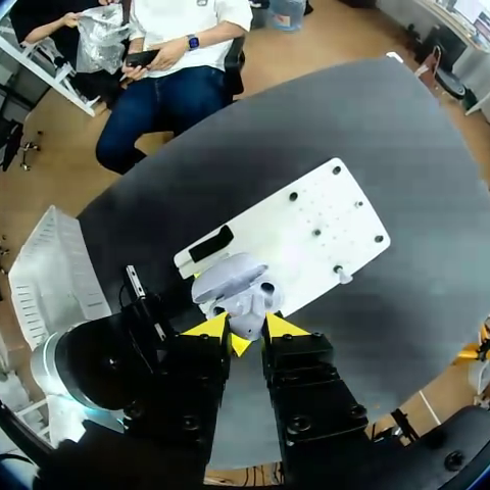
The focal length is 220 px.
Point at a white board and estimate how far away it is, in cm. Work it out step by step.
Location: (278, 230)
Edge pixels: (255, 205), (313, 301)
Apparent size = √((313 − 255)² + (301 − 205)²) = 112 px
Physical size ≈ 15.9 cm
Depth = focal length × physical size / apparent size = 220 × 15.9 / 112 = 31.2 cm
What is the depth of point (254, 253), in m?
0.30
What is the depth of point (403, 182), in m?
0.29
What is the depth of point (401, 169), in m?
0.30
